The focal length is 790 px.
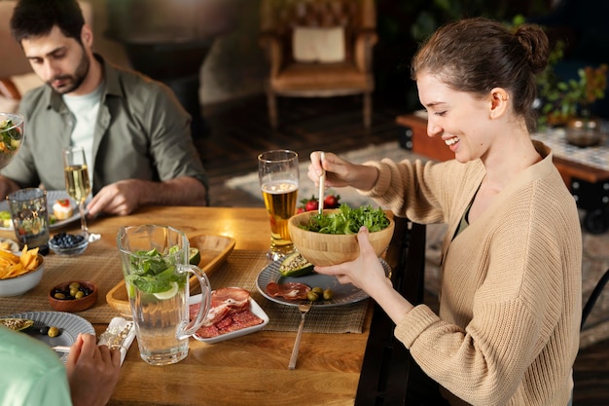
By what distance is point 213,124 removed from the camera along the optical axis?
561cm

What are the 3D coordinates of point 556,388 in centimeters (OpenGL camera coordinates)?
(45, -33, -140)

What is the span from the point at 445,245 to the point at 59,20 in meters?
1.35

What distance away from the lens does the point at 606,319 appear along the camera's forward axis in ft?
9.26

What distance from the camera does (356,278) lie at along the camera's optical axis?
4.49 ft

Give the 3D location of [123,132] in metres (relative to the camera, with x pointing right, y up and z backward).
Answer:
(-0.56, 0.22, -2.42)

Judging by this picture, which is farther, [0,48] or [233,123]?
[233,123]

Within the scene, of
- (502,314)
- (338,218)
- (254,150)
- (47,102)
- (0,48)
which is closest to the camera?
(502,314)

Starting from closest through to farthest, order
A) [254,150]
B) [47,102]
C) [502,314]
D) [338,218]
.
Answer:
[502,314] < [338,218] < [47,102] < [254,150]

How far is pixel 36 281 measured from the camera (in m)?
1.59

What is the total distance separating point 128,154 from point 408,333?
1.38 metres

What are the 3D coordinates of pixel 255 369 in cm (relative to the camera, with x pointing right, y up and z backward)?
(-8, -27, -129)

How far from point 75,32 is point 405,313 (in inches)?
58.8

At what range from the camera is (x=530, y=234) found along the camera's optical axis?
129cm

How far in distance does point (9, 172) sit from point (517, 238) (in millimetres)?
1698

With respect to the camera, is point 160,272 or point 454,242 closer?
point 160,272

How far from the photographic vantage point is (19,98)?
122 inches

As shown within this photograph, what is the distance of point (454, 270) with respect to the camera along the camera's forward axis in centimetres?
151

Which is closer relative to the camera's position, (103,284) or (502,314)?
(502,314)

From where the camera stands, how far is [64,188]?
2.43 metres

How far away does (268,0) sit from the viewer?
538 cm

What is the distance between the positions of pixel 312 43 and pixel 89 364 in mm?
4570

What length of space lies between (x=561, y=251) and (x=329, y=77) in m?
4.00
